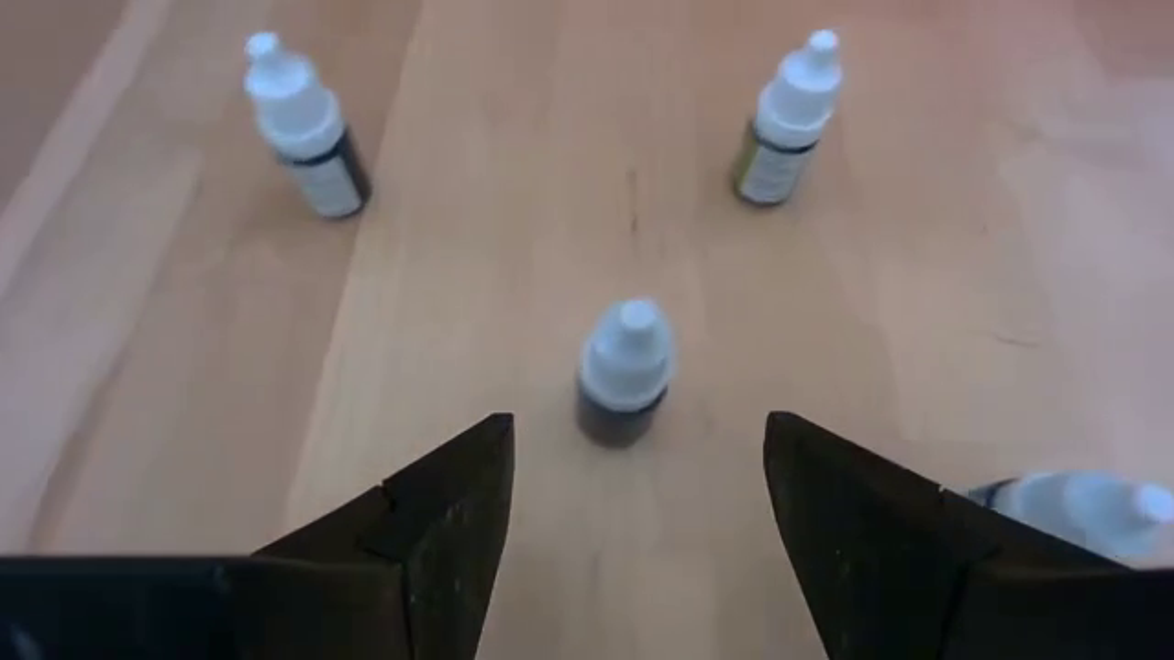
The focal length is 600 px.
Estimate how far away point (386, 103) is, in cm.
18.2
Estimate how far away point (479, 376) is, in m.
0.14
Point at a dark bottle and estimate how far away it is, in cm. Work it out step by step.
Pixel: (624, 363)
Edge pixels: (582, 357), (666, 387)
Span in pixels = sqrt((666 - 582)^2 + (387 - 357)^2) = 89 px
Actual span: about 1.7 cm
Depth = focal length * actual span / span in pixels = 600 * 1.7 / 89 = 11.5 cm
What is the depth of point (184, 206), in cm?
16.2
